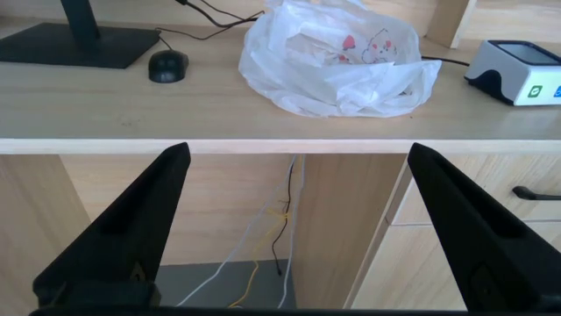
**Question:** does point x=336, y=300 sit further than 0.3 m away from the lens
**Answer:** yes

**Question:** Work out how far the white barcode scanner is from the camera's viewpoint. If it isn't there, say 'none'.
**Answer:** 0.406 m

